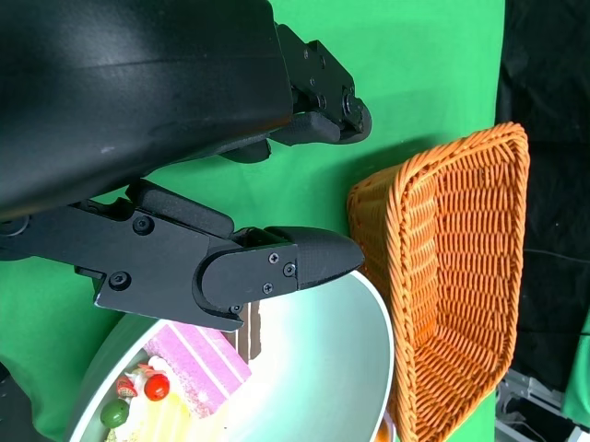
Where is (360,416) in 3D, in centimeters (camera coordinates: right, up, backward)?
(4.5, -14.8, -27.3)

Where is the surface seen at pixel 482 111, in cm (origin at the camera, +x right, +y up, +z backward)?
(22.1, 13.4, -43.9)

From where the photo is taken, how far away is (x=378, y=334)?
0.266m

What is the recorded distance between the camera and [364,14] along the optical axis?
303 millimetres

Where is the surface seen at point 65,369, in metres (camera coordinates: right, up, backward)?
(-0.142, -0.089, -0.215)

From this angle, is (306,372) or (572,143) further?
(572,143)

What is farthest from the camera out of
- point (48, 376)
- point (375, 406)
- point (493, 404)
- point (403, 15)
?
point (493, 404)

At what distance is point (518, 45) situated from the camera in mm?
707

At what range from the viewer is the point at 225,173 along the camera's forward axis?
0.840 feet

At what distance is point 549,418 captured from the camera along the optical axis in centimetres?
91.9

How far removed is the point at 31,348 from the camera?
0.202m

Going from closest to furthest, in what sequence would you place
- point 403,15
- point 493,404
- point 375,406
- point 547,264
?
1. point 375,406
2. point 403,15
3. point 493,404
4. point 547,264

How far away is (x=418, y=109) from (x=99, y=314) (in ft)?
1.086

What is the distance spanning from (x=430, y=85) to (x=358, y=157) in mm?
123

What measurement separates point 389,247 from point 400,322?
60mm

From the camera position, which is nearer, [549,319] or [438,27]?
[438,27]

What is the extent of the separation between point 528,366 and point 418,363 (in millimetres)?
677

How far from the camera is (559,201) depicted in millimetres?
747

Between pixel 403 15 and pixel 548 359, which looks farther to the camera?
pixel 548 359

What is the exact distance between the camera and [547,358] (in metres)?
0.860

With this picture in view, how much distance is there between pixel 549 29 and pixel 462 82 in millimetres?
434

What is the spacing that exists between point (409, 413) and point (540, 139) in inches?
26.74

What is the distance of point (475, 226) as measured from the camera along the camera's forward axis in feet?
1.274
